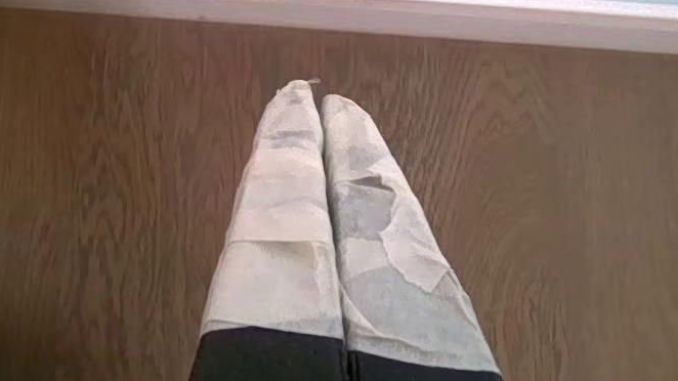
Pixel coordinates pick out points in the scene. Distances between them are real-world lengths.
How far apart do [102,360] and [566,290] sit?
491 mm

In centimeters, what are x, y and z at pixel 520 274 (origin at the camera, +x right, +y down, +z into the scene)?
(19.0, 8.9, 74.1)

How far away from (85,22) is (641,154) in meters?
0.647

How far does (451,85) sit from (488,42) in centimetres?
7.0

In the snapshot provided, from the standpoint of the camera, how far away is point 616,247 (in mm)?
765

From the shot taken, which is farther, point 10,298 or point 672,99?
point 672,99

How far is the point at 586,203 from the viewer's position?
0.766m

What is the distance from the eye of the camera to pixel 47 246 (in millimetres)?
660

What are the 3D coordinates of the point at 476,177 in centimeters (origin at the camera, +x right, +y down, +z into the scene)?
(14.8, -1.5, 75.0)

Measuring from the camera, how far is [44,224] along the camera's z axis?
26.13 inches

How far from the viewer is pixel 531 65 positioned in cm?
78.2

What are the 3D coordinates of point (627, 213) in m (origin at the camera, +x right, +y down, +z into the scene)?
(0.313, 0.023, 0.773)

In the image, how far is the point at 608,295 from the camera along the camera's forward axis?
75.6 cm

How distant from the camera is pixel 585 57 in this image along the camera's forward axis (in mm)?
794

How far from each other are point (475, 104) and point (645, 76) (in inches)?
8.13

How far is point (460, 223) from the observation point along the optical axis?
2.420ft

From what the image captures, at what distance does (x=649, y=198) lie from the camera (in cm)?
78.1

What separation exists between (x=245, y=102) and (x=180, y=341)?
263mm

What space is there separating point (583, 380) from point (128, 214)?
50.7 centimetres
